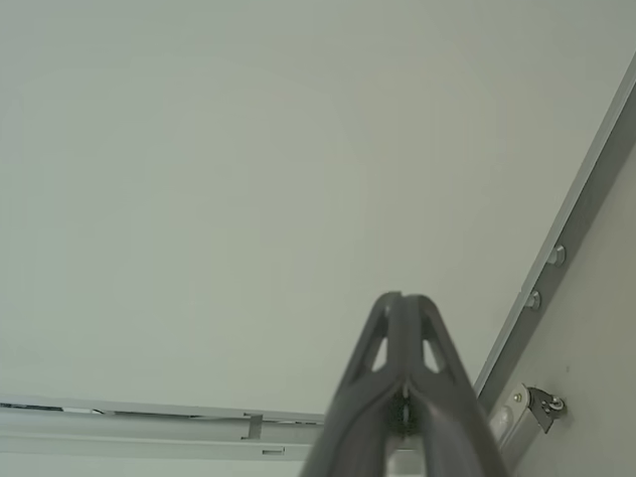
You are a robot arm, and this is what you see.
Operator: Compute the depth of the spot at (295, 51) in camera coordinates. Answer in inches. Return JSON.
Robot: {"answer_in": 23.5}
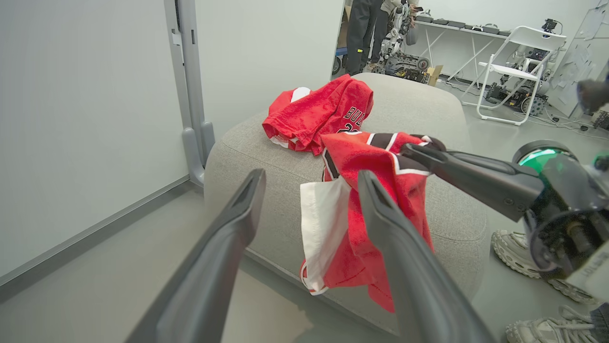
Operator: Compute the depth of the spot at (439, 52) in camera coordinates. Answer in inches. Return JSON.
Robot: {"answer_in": 124.6}
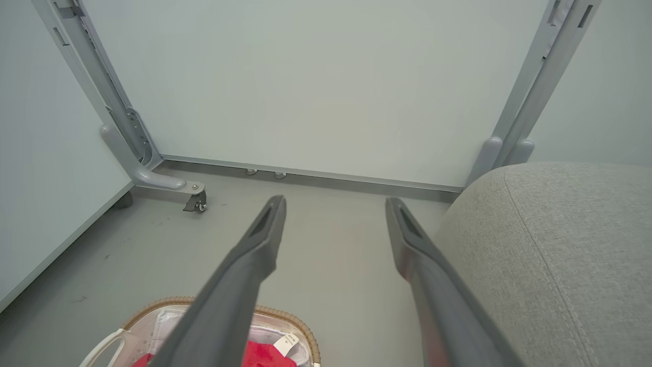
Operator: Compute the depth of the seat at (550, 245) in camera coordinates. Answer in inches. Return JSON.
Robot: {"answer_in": 9.1}
